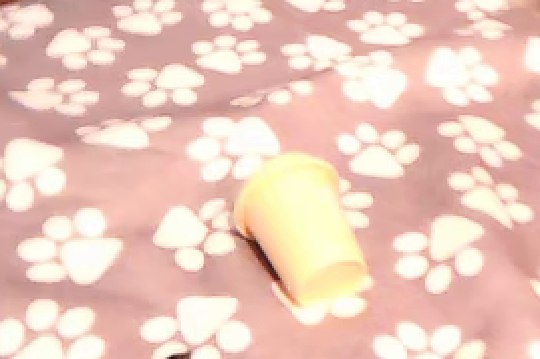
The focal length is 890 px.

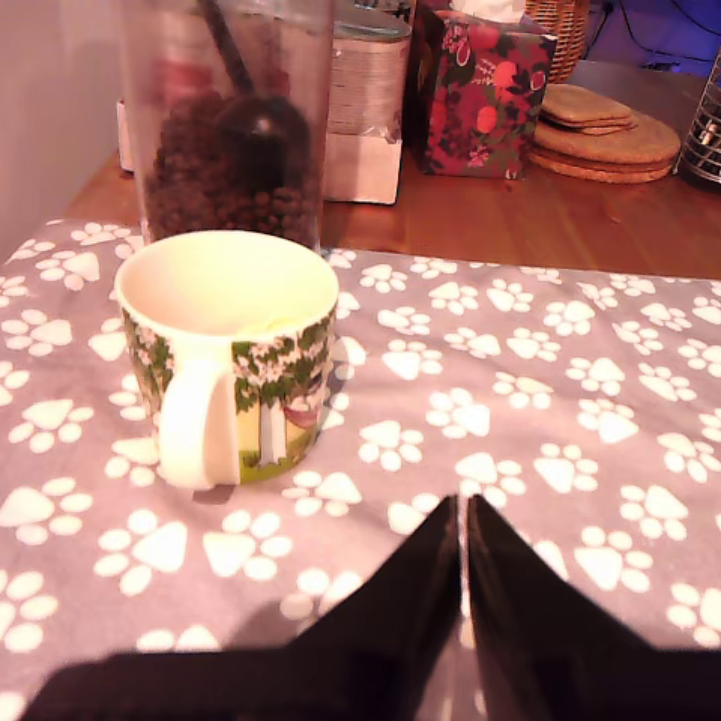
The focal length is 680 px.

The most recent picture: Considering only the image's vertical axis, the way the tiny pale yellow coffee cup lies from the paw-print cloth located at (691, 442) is up.
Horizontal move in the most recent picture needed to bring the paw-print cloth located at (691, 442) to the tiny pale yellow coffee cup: left.
